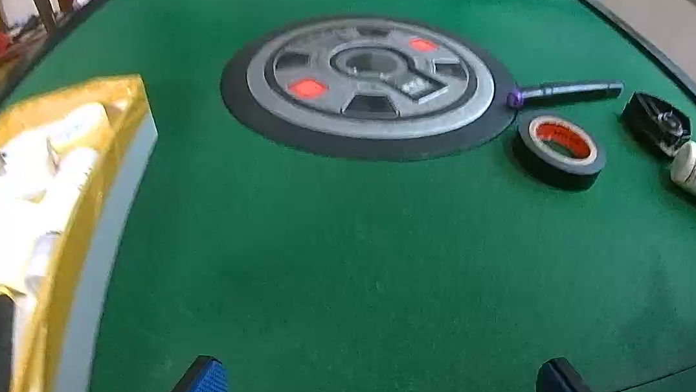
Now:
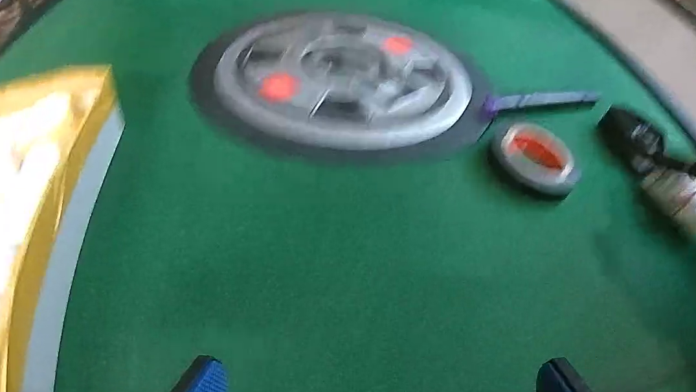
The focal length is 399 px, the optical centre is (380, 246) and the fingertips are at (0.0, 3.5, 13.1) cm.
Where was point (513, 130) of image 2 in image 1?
[538, 120]
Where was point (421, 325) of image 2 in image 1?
[451, 315]
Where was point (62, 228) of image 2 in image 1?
[99, 226]
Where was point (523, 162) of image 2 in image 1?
[549, 150]
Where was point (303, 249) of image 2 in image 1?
[335, 242]
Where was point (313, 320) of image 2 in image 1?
[343, 313]
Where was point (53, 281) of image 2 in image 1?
[90, 278]
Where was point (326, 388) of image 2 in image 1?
[355, 383]
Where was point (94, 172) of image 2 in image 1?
[130, 174]
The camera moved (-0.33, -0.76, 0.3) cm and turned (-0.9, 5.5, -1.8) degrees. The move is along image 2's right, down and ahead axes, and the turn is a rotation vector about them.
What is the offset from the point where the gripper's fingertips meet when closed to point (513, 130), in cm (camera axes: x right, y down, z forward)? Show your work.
In image 1: (538, 120)
Lens distortion: too large to triangulate
Depth by eye: about 24.2 cm
Right of the camera: about 8.7 cm
Down from the camera: about -7.6 cm
From the fingertips = (right, down, depth) - fingertips = (8.7, -7.6, 24.2) - (0.0, 3.5, 13.1) = (8.7, -11.1, 11.1) cm
Is that point where the fingertips would close? no
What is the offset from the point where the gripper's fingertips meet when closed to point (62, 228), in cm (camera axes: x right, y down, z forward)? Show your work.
In image 1: (99, 226)
Lens distortion: too large to triangulate
Depth by eye: about 13.1 cm
Right of the camera: about -13.7 cm
Down from the camera: about -0.8 cm
From the fingertips = (right, down, depth) - fingertips = (-13.7, -0.8, 13.1) - (0.0, 3.5, 13.1) = (-13.7, -4.3, 0.0) cm
Is that point where the fingertips would close? no
